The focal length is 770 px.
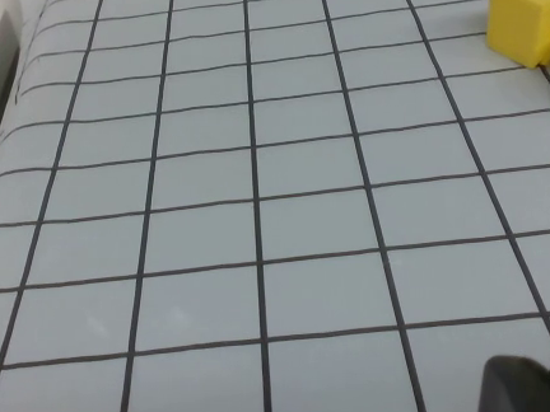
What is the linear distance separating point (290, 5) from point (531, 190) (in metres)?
0.214

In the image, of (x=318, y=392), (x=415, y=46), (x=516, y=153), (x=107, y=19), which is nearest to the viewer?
(x=318, y=392)

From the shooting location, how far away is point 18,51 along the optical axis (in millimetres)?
604

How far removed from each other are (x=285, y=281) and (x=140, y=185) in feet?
0.308

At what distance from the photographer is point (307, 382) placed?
0.850 feet

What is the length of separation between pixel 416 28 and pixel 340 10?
0.051 meters

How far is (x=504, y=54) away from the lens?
399 millimetres

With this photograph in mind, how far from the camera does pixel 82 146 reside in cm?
38.0

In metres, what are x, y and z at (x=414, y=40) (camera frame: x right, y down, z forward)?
(0.075, -0.090, 0.426)

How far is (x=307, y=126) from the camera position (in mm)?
374

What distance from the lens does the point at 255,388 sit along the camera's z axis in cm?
25.9

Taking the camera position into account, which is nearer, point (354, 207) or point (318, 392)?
point (318, 392)

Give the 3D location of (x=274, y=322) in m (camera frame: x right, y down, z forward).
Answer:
(0.000, 0.042, 0.280)

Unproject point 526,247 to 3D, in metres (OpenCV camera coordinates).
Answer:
(0.095, 0.016, 0.298)

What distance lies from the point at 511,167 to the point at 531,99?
0.176 ft

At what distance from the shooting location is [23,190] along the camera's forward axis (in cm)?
35.7

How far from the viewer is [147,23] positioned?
0.478 m

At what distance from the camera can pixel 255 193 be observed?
33.9 centimetres

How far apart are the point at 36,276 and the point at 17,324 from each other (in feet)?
0.085

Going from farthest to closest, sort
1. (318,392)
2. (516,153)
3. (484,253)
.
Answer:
(516,153), (484,253), (318,392)

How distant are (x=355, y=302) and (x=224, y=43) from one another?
216 millimetres

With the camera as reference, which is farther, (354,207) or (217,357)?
(354,207)

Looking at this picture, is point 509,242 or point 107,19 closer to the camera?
point 509,242
